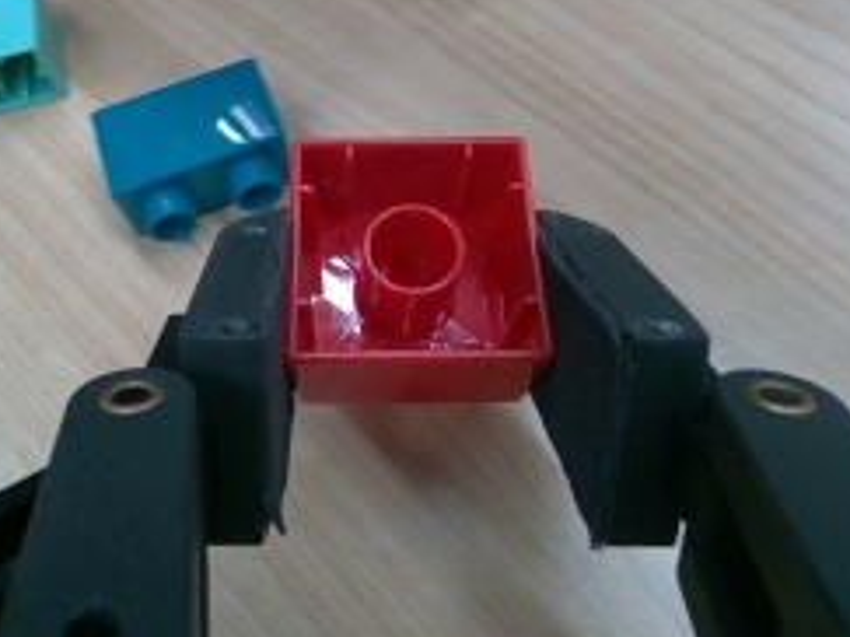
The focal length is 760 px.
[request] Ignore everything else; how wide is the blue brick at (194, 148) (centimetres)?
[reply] ~3.0 cm
